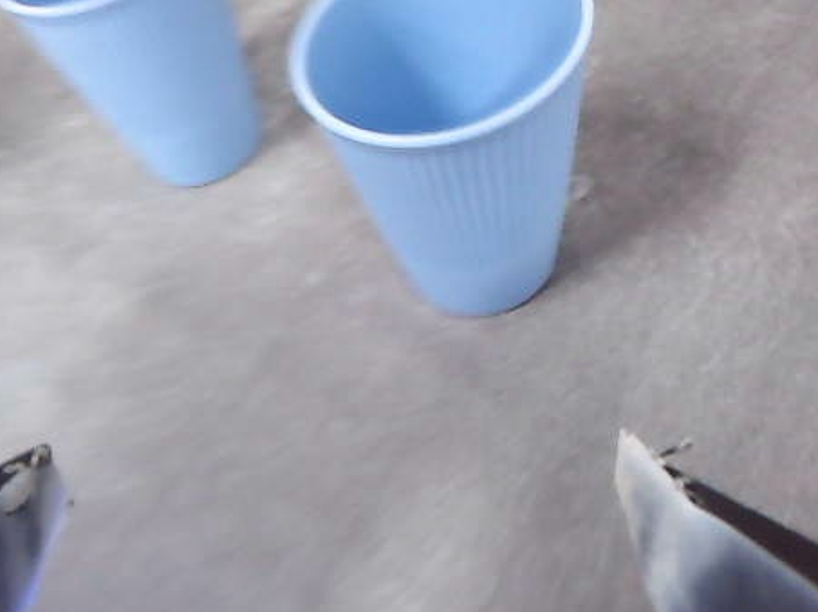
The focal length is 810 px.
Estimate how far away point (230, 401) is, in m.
0.306
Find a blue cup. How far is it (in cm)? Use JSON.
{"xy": [436, 62], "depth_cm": 27.5}
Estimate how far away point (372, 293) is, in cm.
31.6
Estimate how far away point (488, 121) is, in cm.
20.8
